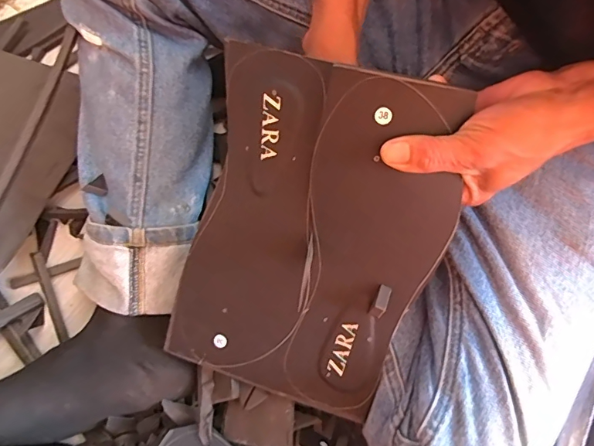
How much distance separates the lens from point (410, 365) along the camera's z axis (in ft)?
1.063

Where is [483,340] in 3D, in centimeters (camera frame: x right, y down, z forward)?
(12.9, 8.1, 29.5)

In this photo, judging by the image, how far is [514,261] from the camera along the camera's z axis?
1.032 ft

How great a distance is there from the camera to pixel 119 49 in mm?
377

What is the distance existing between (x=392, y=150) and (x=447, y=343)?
0.144 m

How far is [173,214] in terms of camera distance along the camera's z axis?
40.2cm

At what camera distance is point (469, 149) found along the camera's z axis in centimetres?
24.8

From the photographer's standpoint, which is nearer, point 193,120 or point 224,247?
point 224,247

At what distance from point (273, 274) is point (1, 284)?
305 millimetres

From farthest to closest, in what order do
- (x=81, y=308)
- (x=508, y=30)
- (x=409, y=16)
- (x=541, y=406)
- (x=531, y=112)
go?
(x=81, y=308) → (x=409, y=16) → (x=508, y=30) → (x=541, y=406) → (x=531, y=112)

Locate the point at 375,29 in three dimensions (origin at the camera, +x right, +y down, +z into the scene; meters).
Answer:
(0.070, -0.173, 0.381)

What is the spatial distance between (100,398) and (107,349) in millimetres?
39

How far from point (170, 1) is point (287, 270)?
249 mm

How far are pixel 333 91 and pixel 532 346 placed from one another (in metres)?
0.221

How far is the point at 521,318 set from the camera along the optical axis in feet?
0.980

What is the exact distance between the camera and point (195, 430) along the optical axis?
37.1 cm

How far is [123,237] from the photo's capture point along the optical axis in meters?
0.384

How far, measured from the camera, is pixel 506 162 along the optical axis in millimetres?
251

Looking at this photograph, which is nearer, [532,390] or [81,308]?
[532,390]

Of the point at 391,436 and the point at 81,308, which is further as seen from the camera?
the point at 81,308

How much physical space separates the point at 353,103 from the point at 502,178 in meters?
0.104

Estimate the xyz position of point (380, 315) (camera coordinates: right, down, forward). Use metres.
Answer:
(0.061, 0.067, 0.313)

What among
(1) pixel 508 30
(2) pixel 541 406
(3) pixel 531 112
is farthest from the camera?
(1) pixel 508 30
